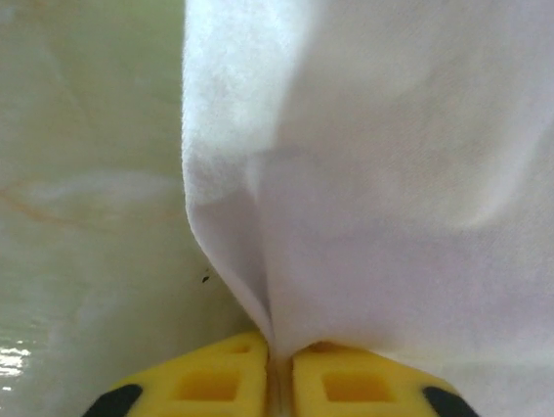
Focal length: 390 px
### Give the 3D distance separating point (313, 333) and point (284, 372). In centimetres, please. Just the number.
1.0

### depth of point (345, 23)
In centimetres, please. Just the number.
8.1

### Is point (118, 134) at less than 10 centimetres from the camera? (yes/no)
Yes

